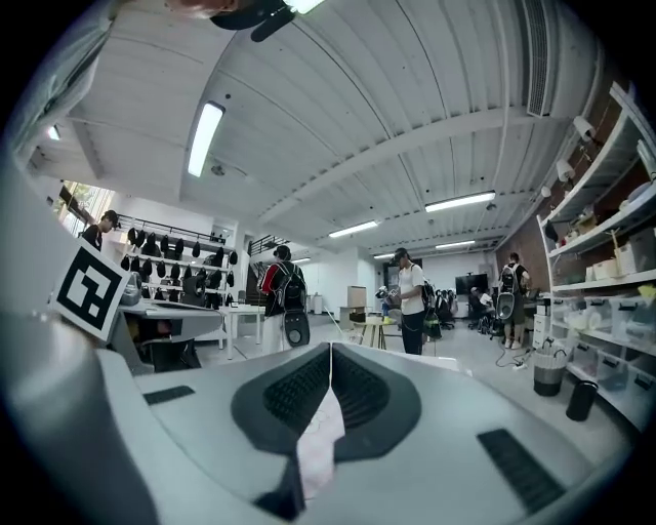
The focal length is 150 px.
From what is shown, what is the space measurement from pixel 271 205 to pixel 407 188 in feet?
9.079

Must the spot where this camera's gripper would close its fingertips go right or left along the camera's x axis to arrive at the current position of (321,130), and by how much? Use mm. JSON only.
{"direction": "left", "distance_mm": 115}

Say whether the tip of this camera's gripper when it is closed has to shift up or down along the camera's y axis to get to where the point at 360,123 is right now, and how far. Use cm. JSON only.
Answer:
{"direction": "up", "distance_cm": 169.2}

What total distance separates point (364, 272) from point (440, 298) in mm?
2496

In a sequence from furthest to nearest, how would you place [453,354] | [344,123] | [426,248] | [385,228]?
[426,248] → [385,228] → [453,354] → [344,123]

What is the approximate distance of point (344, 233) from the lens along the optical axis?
3.434 meters

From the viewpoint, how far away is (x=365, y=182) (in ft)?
7.892

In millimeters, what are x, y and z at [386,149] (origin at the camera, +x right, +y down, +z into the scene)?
(685, -1452, 1588)

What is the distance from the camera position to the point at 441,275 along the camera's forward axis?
4690mm

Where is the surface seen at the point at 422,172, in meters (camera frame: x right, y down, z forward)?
(1.442, -1.482, 2.021)

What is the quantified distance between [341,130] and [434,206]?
1885 mm

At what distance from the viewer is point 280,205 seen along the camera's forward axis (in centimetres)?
294.6

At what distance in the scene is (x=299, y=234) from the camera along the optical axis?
14.999 feet

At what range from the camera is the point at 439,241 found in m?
4.393

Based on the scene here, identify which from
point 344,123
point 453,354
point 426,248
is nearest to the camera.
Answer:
point 344,123

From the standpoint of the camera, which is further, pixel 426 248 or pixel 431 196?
pixel 426 248

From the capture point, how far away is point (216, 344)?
234.7cm

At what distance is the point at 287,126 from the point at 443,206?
2.609 meters

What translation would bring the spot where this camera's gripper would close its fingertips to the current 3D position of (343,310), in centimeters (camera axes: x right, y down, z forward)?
(36.2, 120.7, 424.0)

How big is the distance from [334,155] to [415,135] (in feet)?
3.525

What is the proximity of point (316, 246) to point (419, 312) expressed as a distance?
152.80 inches

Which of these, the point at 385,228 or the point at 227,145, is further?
the point at 385,228

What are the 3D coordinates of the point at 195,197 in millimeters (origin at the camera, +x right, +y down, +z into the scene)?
(-2894, -1468, 2496)

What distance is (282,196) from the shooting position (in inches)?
110.81

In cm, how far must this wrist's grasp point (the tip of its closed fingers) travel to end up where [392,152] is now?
218.7

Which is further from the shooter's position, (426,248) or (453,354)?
(426,248)

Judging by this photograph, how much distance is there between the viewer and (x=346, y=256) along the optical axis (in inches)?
205.05
